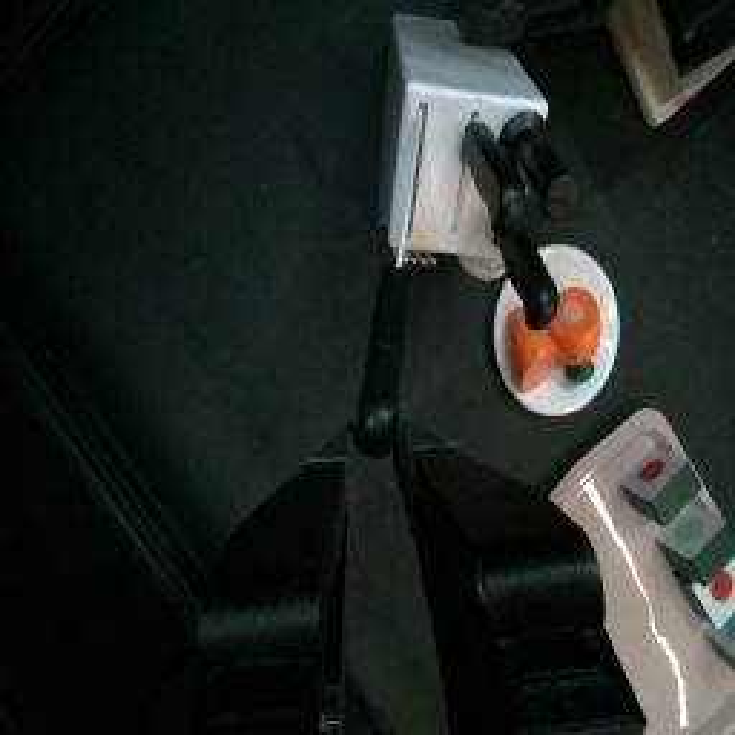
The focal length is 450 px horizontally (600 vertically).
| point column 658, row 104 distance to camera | 0.32 m |
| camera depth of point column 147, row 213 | 0.34 m |
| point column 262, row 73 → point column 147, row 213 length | 0.12 m |
